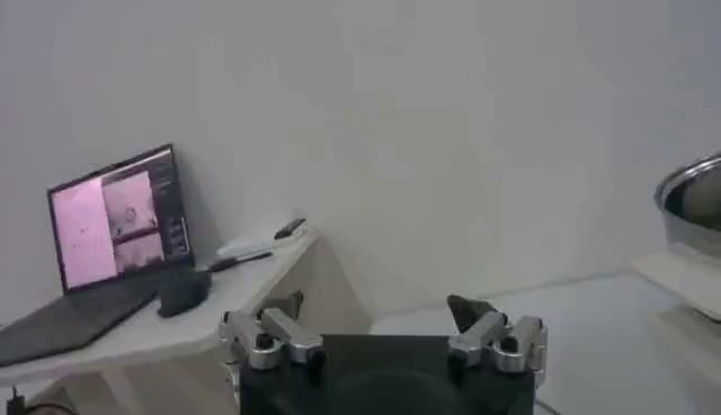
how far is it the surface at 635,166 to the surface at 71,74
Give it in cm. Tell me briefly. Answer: approx 108.7 centimeters
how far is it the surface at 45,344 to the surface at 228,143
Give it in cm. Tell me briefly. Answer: approx 43.0 centimeters
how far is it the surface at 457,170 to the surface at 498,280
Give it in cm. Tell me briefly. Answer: approx 21.2 centimeters
